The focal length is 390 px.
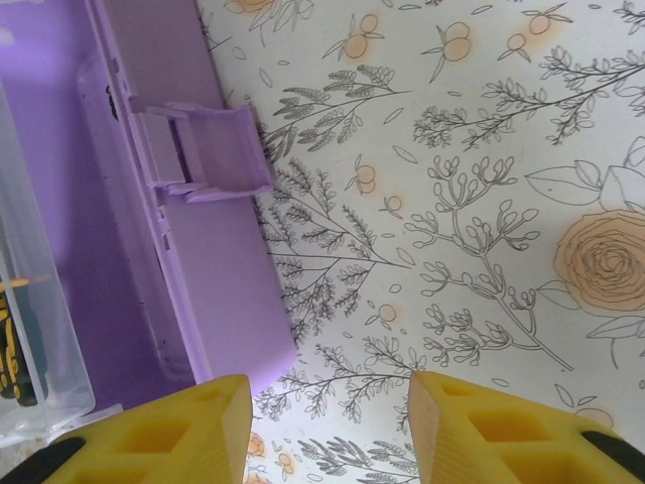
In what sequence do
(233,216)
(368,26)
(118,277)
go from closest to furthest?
(368,26) < (233,216) < (118,277)

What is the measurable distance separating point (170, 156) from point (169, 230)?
3.3 centimetres

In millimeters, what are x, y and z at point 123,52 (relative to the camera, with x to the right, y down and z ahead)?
(-89, -83, 172)

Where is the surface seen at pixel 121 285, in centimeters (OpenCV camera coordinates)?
(-15.5, 3.4, 29.8)

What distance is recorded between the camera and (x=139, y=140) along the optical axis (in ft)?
0.55

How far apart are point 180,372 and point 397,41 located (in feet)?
0.85

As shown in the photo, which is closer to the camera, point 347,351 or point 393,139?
point 393,139

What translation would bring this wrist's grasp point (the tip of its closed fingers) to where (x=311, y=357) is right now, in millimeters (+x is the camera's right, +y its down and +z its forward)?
(-9, 31, 134)

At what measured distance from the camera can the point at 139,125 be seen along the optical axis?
167 millimetres

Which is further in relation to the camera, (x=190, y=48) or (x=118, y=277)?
(x=118, y=277)

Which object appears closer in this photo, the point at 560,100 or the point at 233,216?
the point at 560,100

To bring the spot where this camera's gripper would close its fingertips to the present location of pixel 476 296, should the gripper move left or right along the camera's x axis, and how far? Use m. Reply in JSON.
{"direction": "right", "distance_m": 0.065}

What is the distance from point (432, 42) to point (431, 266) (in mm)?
98

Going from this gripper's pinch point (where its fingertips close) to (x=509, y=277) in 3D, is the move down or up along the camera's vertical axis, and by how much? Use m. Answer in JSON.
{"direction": "up", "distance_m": 0.020}

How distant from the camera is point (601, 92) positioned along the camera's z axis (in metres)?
0.14

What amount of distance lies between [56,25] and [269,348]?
24.0 cm

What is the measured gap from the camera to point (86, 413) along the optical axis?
0.735 ft

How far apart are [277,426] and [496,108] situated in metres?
0.22

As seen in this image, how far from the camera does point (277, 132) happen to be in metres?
0.22

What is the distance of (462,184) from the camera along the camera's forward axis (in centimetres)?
16.9

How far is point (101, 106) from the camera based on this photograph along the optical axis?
287mm

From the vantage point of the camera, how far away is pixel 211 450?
0.06 m

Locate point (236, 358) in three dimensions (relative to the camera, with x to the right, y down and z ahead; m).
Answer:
(-0.042, 0.055, 0.186)

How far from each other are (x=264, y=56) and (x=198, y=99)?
0.141 feet

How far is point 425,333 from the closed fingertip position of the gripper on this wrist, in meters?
0.11

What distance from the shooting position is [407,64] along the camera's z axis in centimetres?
17.4

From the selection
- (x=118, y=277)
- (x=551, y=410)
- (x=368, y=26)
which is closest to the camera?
(x=551, y=410)
